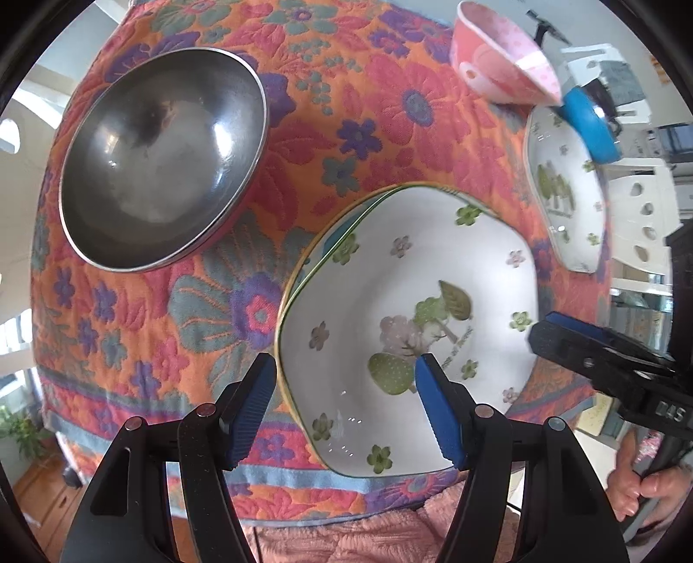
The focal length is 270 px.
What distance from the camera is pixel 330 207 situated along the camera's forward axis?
0.161 metres

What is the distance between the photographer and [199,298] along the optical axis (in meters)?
0.145

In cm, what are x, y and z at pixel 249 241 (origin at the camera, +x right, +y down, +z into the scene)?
(-5.6, -2.9, 15.1)

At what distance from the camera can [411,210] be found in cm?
14.1

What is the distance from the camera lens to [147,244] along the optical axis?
0.329ft

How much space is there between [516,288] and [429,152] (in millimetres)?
119

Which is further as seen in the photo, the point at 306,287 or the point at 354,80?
the point at 354,80

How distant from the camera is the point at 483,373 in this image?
18.1 cm

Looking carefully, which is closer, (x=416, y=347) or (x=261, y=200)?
(x=261, y=200)

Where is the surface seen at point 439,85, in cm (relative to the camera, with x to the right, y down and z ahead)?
(8.5, -18.0, 17.4)

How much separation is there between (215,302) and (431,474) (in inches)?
9.64

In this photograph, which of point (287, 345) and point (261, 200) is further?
point (261, 200)

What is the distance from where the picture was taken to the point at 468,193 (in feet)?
0.607

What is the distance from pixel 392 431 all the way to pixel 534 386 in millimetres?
190

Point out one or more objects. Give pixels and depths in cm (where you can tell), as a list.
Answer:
- blue bowl [589, 126]
- white forest-print plate [416, 295]: 17.2 cm
- yellow-rimmed plate [334, 230]: 13.0 cm
- floral orange tablecloth [368, 113]: 16.1 cm
- pink bowl [503, 65]

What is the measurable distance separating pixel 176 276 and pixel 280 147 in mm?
104

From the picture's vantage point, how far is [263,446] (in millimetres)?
161

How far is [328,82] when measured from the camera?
0.498ft
